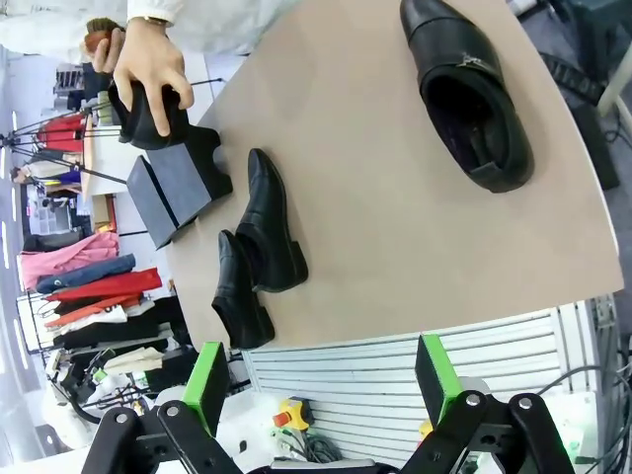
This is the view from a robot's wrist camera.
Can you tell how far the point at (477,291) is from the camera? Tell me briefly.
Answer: The depth is 414 millimeters.
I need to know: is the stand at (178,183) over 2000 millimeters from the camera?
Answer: no
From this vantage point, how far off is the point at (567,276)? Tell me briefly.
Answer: It's 326 millimeters away.
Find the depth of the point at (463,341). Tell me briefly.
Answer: Estimated at 577 millimeters.
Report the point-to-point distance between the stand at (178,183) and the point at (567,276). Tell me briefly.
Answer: Straight line: 808 millimeters.
